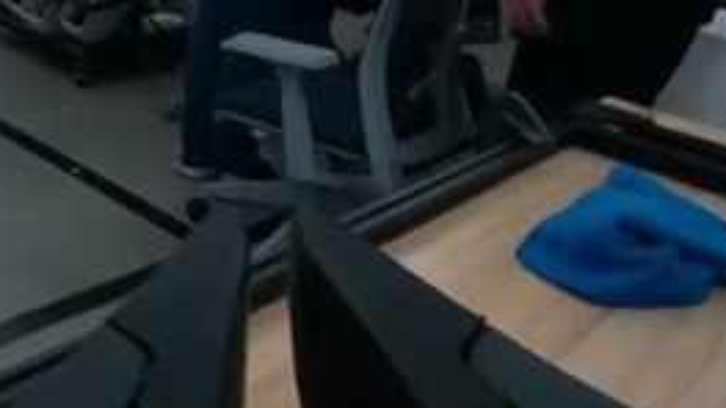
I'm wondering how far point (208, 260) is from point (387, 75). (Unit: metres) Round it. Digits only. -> 2.0
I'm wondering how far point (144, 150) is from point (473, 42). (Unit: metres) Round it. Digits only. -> 1.1
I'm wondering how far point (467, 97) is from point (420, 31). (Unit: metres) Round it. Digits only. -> 0.3
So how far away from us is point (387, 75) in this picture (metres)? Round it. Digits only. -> 2.0
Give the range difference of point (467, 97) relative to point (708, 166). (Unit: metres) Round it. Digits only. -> 1.5
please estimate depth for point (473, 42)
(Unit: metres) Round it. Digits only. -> 2.4
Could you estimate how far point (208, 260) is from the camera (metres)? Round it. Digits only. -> 0.1
